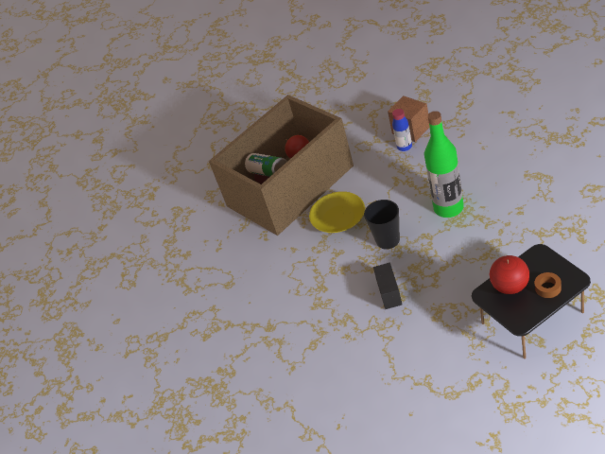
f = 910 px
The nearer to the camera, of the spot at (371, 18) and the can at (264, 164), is the can at (264, 164).
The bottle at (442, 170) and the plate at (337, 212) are 0.3 meters apart.
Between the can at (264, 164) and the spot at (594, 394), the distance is 1.0 meters.
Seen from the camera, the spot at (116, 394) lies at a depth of 2.1 meters.
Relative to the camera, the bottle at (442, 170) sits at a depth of 2.1 meters.
